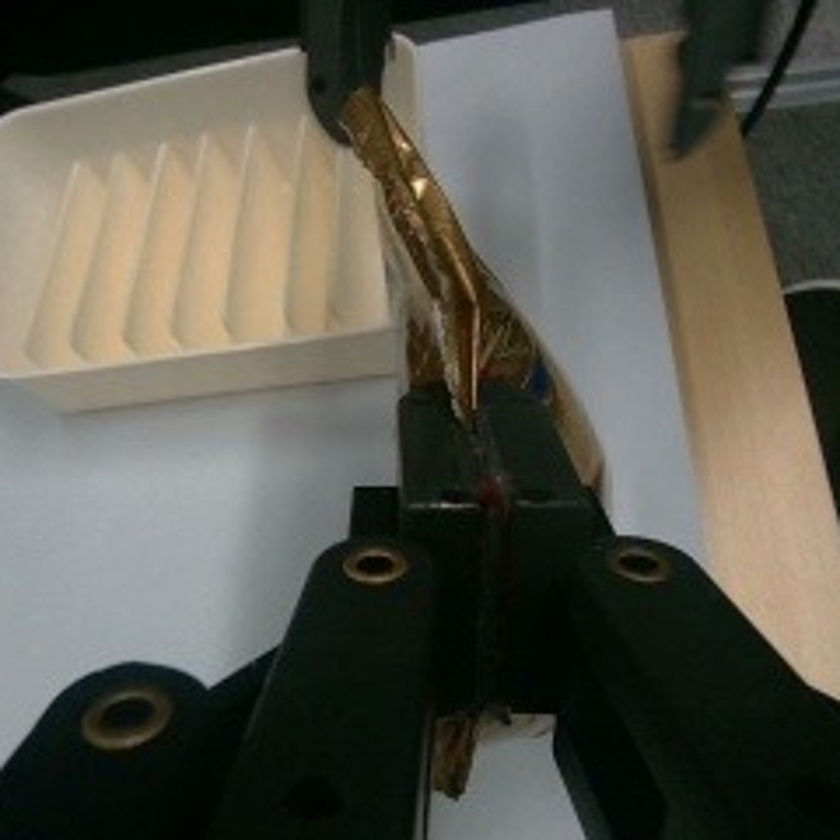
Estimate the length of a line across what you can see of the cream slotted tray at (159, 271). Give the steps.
Physical span ~ 16.0 cm
Edge pixels: (126, 86), (168, 398)
Span in the image = sqrt((168 - 126)**2 + (398 - 86)**2) = 315 px
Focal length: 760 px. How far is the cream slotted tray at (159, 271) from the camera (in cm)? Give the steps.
Distance from the camera = focal length * physical span / span in the image = 760 * 16.0 / 315 = 38.6 cm
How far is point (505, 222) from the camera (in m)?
0.405
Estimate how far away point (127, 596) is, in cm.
34.7
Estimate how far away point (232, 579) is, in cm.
34.0
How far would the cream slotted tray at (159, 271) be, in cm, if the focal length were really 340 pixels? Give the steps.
Distance from the camera = focal length * physical span / span in the image = 340 * 16.0 / 315 = 17.3 cm
